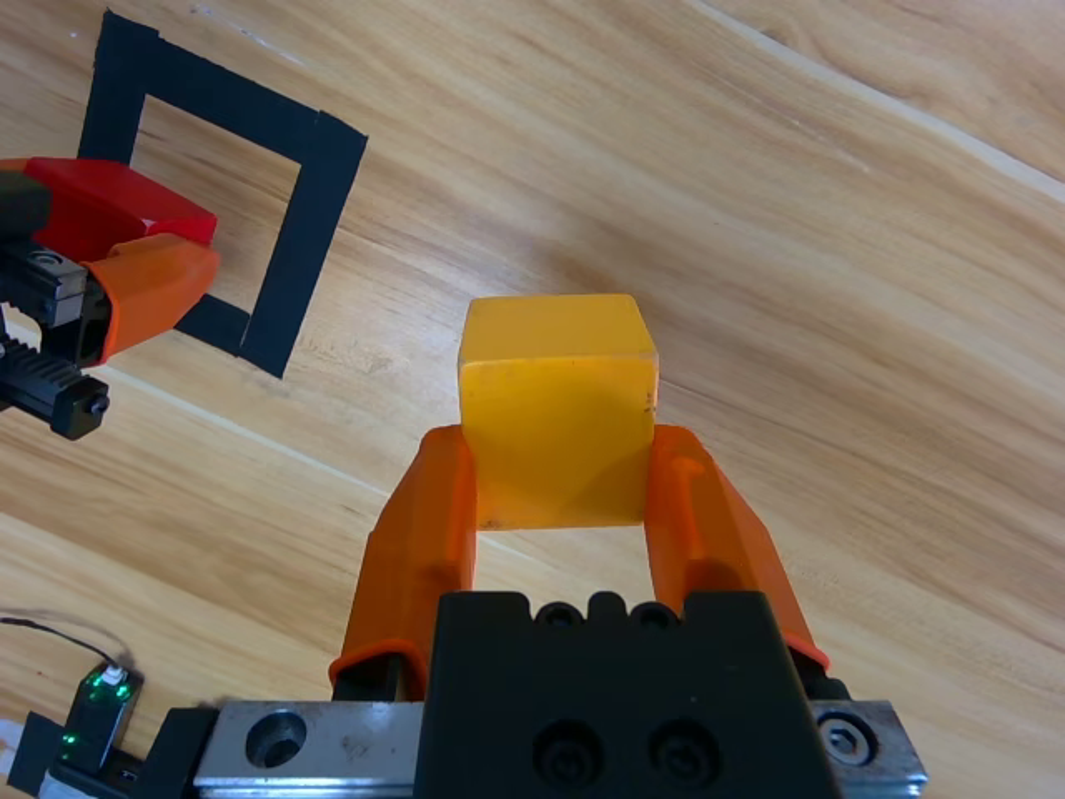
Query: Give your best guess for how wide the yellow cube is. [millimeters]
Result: roughly 39mm
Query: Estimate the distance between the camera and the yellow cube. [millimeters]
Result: roughly 126mm
